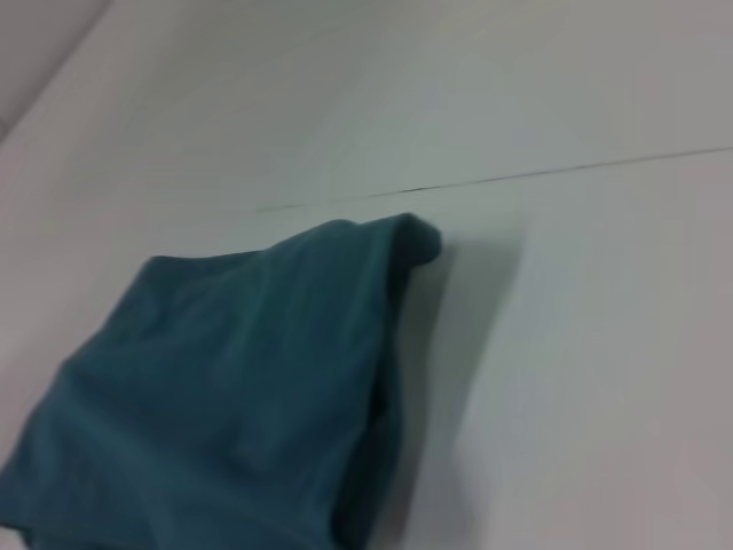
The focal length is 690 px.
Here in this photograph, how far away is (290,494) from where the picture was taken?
331 millimetres

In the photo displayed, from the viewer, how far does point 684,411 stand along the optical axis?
31.1cm

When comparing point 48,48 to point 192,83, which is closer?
point 192,83

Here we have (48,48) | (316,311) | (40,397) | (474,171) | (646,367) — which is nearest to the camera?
(646,367)

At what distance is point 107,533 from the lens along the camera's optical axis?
40.0cm

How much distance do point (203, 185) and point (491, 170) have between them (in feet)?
0.954

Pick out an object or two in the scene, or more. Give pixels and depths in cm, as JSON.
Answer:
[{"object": "shirt", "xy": [230, 391], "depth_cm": 38.7}]

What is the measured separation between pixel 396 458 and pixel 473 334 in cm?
8.2

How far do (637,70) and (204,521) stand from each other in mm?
385

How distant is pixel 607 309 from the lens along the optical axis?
14.21 inches

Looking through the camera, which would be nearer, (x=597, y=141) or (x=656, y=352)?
(x=656, y=352)

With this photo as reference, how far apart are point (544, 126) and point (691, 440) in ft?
0.798

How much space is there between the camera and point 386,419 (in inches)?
14.39

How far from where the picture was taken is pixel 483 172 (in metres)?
0.471

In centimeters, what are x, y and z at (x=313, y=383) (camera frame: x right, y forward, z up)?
(-3.2, 36.5, -5.6)

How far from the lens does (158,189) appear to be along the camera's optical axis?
67.4 cm

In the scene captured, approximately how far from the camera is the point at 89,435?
1.343 ft

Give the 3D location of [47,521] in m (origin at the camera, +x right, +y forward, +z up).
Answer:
(-0.196, 0.421, -0.147)
